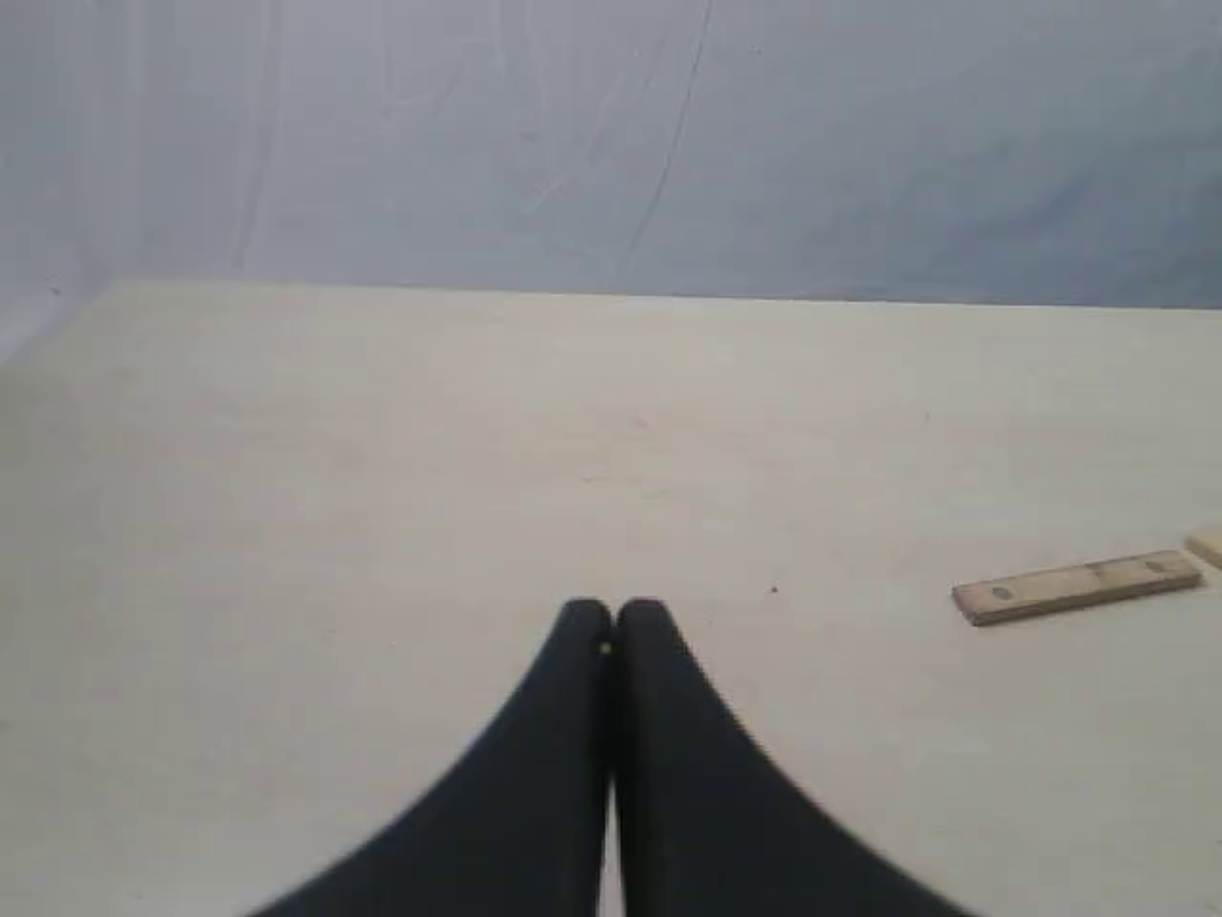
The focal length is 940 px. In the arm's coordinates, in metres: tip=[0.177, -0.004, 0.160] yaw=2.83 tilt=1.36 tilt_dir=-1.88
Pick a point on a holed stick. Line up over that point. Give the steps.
Holed stick: pixel (1079, 587)
Spot straight below the gripper: below the image
Error right in the image: about 0.200 m
Error up in the image: about 0.218 m
Image right, in the arm's axes = (cos(yaw), sin(yaw)) = (cos(2.83), sin(2.83)) = (-0.952, 0.307)
Image up, in the arm's axes = (-sin(yaw), cos(yaw)) = (-0.307, -0.952)
Move = error right * image right + error up * image up = 0.200 * (-0.952, 0.307) + 0.218 * (-0.307, -0.952) = (-0.257, -0.146) m
Target = tip + move = (0.177, -0.004) + (-0.257, -0.146) = (-0.080, -0.150) m
Distance to move = sqrt((-0.257)^2 + (-0.146)^2) = 0.296 m
Lined up before the move (within 0.02 m)? 0.296 >= 0.02, so no
